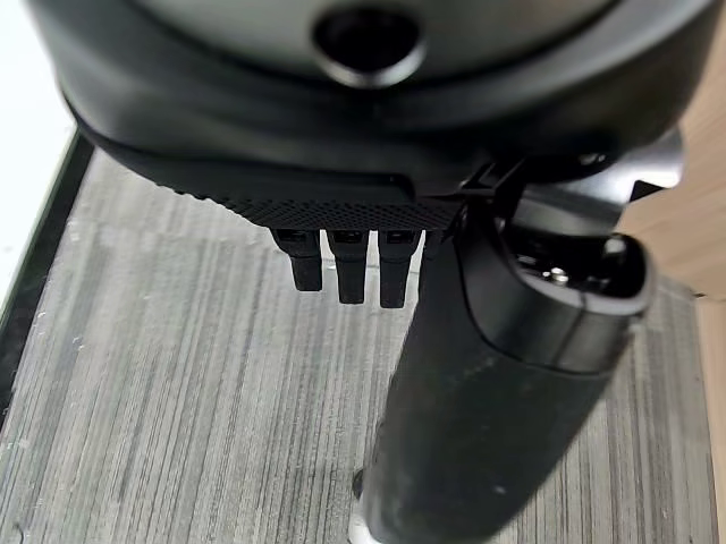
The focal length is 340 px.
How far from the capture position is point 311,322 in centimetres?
57.2

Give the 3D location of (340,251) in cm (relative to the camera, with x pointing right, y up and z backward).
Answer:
(-1.4, 1.3, -12.8)

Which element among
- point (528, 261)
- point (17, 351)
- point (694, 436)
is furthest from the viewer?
point (694, 436)

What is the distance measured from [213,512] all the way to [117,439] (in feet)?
0.57

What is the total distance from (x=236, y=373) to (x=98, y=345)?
0.20m

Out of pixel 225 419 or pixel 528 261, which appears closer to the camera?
pixel 528 261

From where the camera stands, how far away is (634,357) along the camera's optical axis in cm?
62.3

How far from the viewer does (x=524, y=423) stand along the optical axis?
0.206 ft

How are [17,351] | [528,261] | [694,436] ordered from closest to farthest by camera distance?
[528,261]
[17,351]
[694,436]

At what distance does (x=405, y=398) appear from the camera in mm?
78

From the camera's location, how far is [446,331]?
0.215ft

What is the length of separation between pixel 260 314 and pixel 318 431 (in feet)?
0.68

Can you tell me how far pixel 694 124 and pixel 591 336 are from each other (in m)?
0.53

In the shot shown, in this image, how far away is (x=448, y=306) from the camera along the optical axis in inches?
2.54

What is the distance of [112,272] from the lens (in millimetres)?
529

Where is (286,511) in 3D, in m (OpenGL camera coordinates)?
(-0.139, -0.339, -0.514)

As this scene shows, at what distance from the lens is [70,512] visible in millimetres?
462

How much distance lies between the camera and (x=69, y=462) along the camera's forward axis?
0.47 metres

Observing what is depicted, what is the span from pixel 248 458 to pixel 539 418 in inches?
22.07

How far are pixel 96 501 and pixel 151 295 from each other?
294mm

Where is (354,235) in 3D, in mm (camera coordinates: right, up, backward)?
(-8, 17, -114)

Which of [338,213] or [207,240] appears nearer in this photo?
[338,213]

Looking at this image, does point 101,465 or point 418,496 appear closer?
point 418,496
